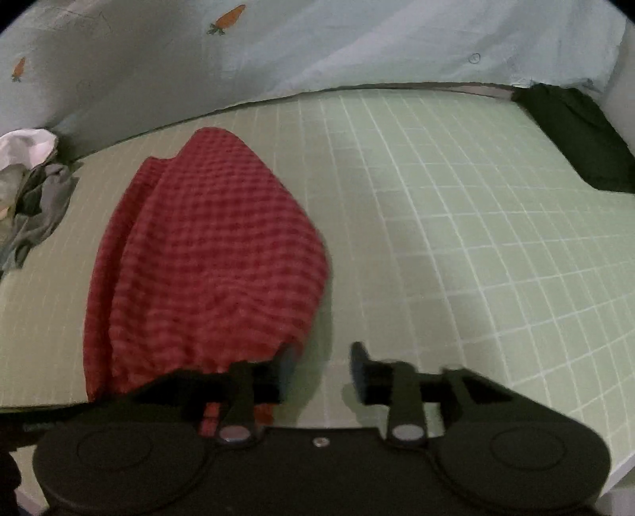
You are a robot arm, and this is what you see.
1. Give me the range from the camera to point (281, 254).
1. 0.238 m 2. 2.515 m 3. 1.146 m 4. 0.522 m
1.
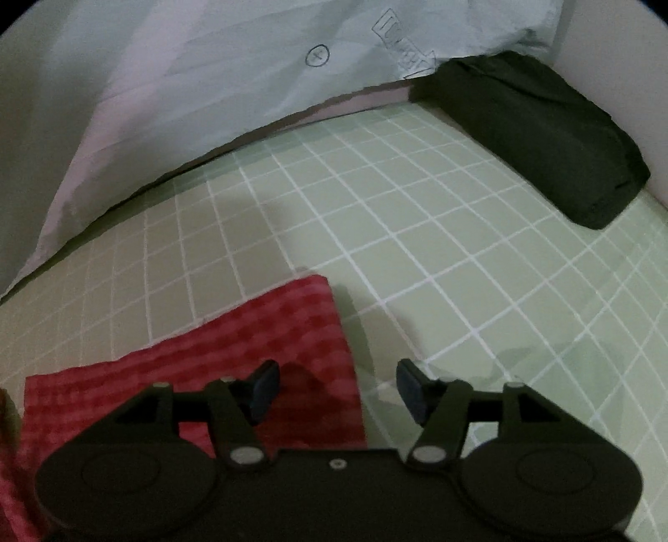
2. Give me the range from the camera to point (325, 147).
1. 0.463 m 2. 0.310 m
2.
